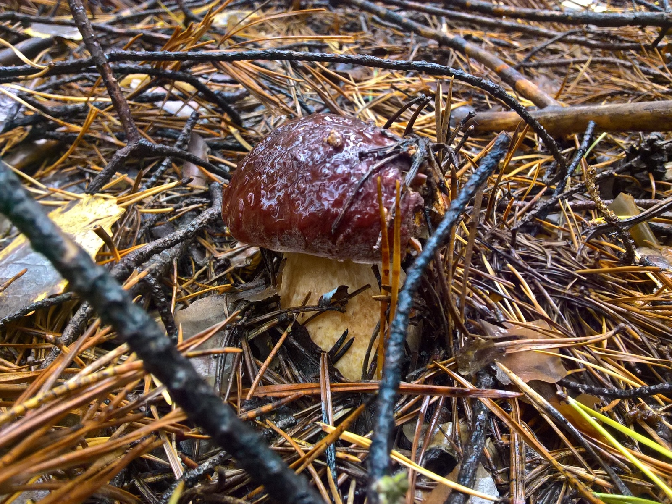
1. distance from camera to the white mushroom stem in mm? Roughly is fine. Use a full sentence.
The range from the camera to the white mushroom stem is 151 millimetres.
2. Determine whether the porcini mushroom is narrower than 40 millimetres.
No
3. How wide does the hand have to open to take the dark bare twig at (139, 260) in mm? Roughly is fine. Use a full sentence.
The dark bare twig at (139, 260) measures 5 millimetres across.
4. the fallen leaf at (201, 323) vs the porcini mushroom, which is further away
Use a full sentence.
For the fallen leaf at (201, 323) versus the porcini mushroom, the deeper object is the fallen leaf.
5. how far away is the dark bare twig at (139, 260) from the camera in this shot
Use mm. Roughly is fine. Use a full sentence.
The depth of the dark bare twig at (139, 260) is 146 millimetres.
